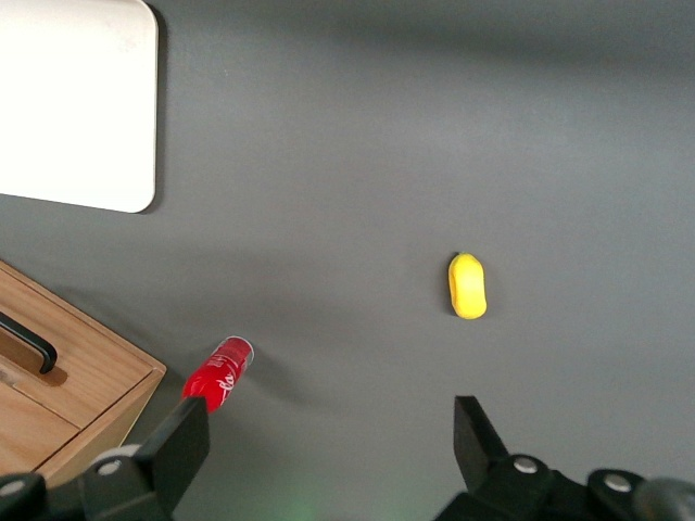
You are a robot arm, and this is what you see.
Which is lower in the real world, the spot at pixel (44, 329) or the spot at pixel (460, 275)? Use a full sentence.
Of the spot at pixel (44, 329) and the spot at pixel (460, 275), the spot at pixel (460, 275) is lower.
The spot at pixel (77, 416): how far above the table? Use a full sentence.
The spot at pixel (77, 416) is 15.8 centimeters above the table.
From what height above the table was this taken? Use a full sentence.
The lens's height over the table is 54.7 centimeters.
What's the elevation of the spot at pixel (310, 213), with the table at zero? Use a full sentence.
The spot at pixel (310, 213) is 0.0 centimeters above the table.
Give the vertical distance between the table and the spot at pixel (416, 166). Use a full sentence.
The spot at pixel (416, 166) is 0.0 centimeters above the table.
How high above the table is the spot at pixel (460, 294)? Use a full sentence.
The spot at pixel (460, 294) is 4.8 centimeters above the table.
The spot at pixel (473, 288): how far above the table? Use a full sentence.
Measured up from the table, the spot at pixel (473, 288) is at 5.0 centimeters.
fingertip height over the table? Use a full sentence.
To bring its tips level with the table, the hand must descend 41.1 centimeters.
